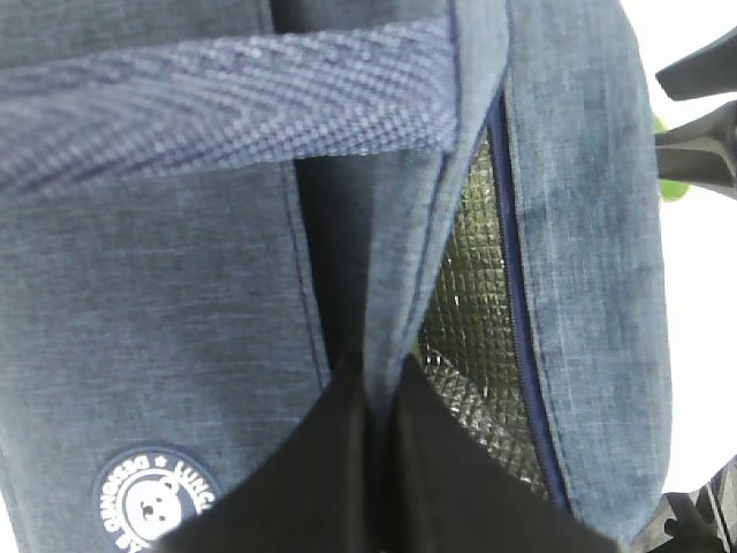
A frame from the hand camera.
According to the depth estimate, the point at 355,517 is 64 millimetres from the camera.
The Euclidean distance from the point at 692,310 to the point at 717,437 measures 109 millimetres.
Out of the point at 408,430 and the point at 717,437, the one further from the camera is the point at 717,437.
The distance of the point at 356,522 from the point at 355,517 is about 3 millimetres.
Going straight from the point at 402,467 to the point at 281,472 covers 19 millimetres.
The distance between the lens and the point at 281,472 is 73 millimetres.
